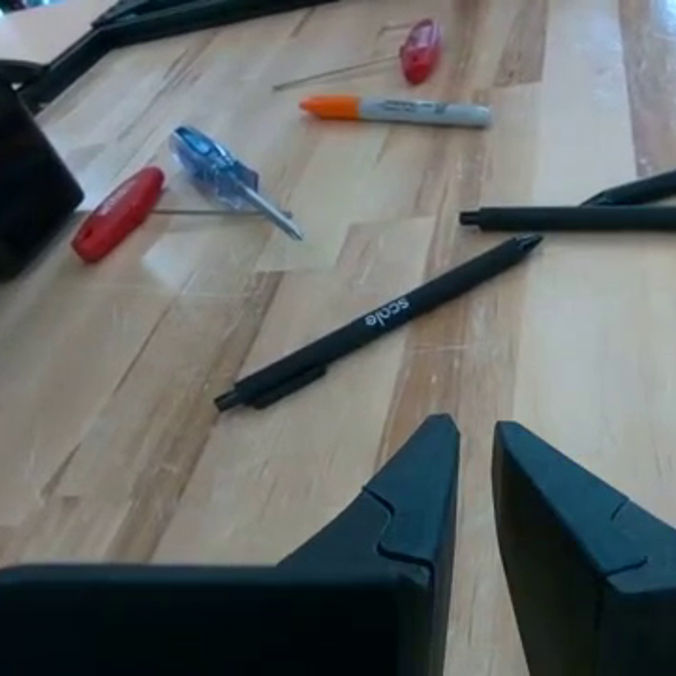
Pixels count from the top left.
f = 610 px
Up or down, and how much, to bring the fingers in line with the orange marker @ (x=325, y=106) in the wrist camera picture? I need it in centimeters. Up 6.5 centimeters
For alignment with the orange marker @ (x=325, y=106), is a left correction of the hand required? Return a boolean. True
What forward advance puts the fingertips level with the orange marker @ (x=325, y=106)? I need it in centimeters. 31.7 centimeters
